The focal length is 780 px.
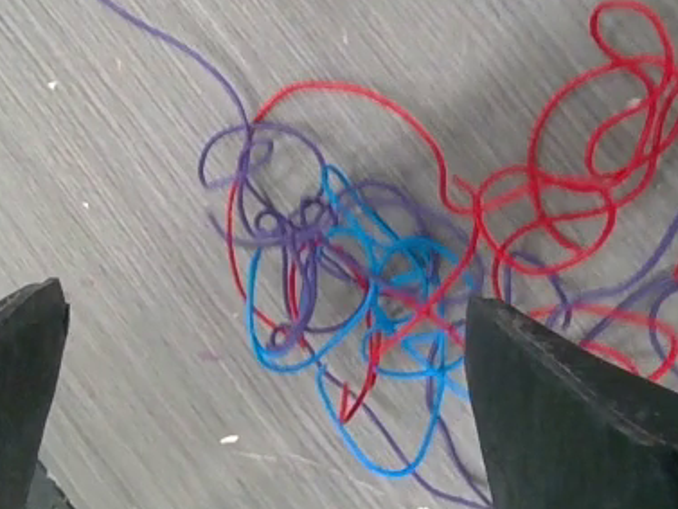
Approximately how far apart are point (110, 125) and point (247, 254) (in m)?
0.074

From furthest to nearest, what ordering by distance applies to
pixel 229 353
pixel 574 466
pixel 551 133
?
pixel 229 353 > pixel 551 133 > pixel 574 466

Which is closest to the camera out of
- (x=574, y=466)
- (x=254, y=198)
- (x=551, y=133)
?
(x=574, y=466)

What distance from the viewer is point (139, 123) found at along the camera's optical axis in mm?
291

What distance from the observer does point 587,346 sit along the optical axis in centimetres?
26.0

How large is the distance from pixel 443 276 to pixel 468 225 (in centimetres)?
2.0

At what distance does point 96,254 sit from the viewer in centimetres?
31.4

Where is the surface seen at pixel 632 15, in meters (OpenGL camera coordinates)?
(0.085, 0.070, -0.230)

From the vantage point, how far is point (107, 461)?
13.42 inches

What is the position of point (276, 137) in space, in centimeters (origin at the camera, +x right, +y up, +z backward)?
(-2.3, 4.2, -27.6)

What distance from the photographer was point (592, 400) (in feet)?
0.313

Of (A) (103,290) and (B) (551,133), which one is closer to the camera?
(B) (551,133)

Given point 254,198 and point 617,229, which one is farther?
point 254,198

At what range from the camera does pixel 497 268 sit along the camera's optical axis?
26.3cm

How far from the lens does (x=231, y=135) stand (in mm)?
281

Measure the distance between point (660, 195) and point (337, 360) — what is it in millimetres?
123

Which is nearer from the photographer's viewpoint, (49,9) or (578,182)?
(578,182)

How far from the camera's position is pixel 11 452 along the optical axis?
12.0 cm

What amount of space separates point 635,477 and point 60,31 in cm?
27.4

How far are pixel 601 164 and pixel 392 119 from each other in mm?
67

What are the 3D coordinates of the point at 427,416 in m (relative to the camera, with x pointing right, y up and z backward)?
(0.031, -0.058, -0.285)

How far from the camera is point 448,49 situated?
0.816 ft

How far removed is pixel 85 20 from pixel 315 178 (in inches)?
4.31
